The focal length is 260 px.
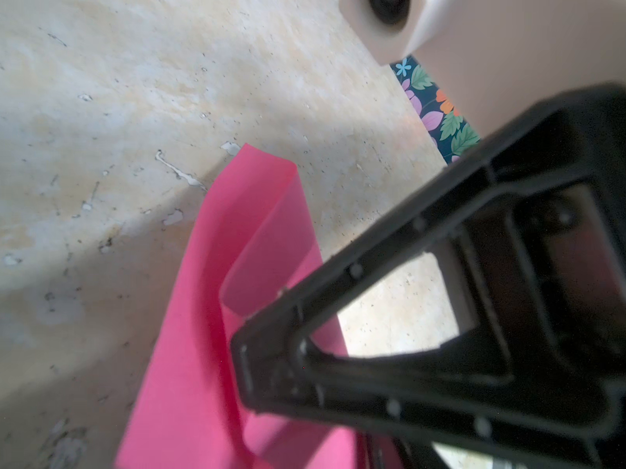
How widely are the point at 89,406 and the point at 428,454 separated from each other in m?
0.106

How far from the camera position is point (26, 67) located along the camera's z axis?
0.376 feet

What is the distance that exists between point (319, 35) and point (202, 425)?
0.412m

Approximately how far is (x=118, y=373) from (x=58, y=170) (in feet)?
0.266

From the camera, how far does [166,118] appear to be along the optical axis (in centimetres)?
15.0

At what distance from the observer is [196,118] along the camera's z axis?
164 mm

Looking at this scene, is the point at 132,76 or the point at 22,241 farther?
the point at 132,76

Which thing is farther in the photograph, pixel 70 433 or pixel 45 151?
pixel 45 151

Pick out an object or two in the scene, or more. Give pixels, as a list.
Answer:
- paper [193, 345]

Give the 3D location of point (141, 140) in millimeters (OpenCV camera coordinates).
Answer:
(-89, -46, 135)

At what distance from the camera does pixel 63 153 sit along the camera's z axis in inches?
4.37

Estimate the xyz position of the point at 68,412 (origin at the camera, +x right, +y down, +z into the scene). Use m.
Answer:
(-0.079, 0.054, 0.084)

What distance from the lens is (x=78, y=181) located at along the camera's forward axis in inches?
4.35

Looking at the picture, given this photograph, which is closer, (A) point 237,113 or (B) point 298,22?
(A) point 237,113

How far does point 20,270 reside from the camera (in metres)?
0.089

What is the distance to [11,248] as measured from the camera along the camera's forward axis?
0.090m

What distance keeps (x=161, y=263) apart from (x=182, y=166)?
0.177 ft

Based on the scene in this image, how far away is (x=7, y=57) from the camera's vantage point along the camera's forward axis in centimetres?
11.2
